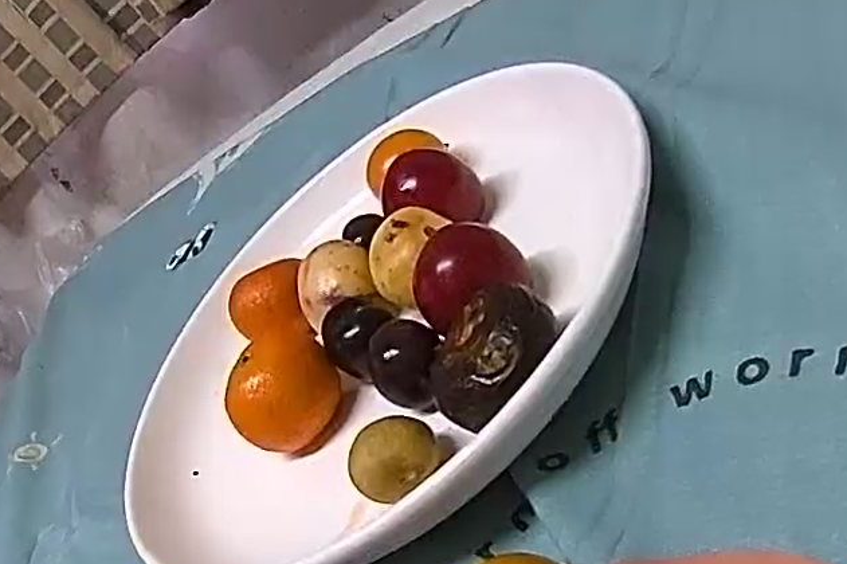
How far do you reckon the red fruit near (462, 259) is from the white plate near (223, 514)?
roughly 14.5 centimeters
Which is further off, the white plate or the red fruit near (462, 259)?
the white plate
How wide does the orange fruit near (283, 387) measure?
roughly 4.4 centimeters
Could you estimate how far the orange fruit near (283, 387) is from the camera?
roughly 29.8 centimeters
